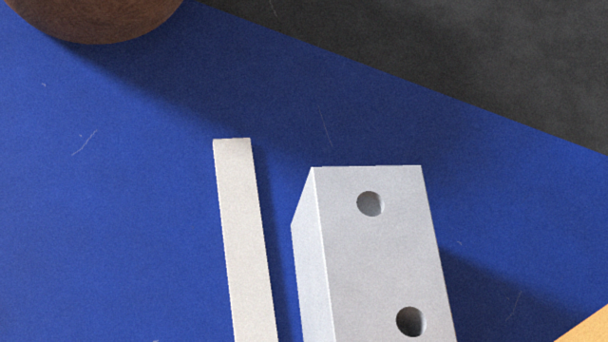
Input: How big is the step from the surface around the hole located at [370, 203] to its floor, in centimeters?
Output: Around 0.5 centimetres
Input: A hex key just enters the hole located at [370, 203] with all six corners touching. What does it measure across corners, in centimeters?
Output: Around 1.1 centimetres
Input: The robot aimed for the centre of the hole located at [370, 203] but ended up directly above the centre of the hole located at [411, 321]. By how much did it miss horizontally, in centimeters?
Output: Around 4.8 centimetres
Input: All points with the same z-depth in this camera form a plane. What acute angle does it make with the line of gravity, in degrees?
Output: Around 59°
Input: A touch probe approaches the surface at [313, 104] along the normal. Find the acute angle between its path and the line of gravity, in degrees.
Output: Around 0°
